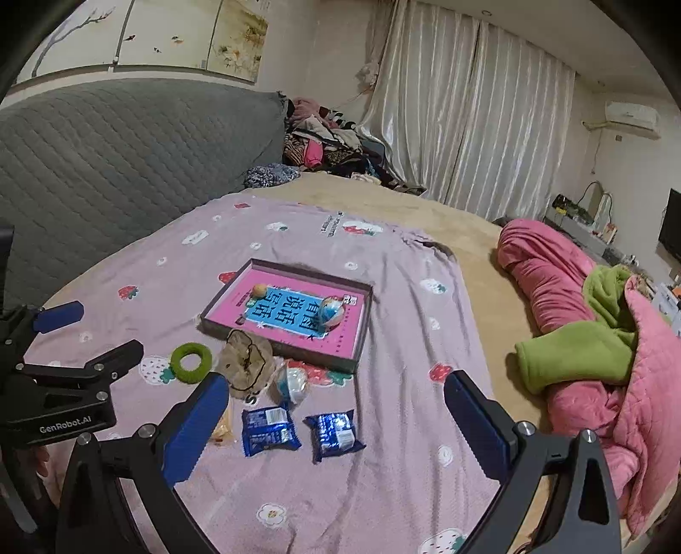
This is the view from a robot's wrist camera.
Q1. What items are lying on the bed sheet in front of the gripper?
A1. There is a shallow tray with a few small items in it, a green ring, a brownish scrunched item, a shiny round wrapped item and some small packets, two of them blue.

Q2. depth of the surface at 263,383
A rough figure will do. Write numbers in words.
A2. Three hundred fifty-three millimetres

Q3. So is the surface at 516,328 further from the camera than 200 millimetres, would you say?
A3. Yes

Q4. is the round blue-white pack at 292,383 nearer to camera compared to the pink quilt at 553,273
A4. Yes

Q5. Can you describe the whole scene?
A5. This is a bedroom seen from above a large bed, with black gripper jaws reaching in from the bottom and left edges. A patterned sheet with small objects on it covers much of the bed, and a heap of clothes sits at the far corner. Pale curtains hang behind the bed, and an air conditioner is mounted on the wall at the right.

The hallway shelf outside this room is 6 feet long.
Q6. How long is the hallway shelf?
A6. The hallway shelf is 6 feet long.

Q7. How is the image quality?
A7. Fairly clear, with wide-angle distortion and dark corners.

